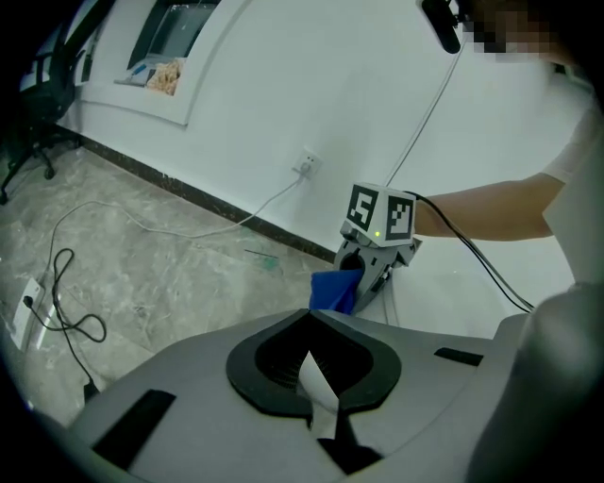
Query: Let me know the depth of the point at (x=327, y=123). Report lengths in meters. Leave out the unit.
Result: 0.420
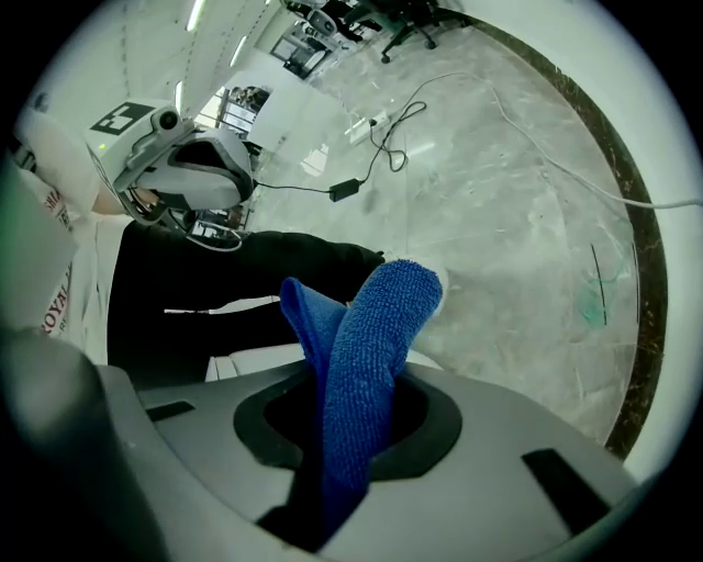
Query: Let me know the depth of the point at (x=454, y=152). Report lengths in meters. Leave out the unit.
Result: 0.391
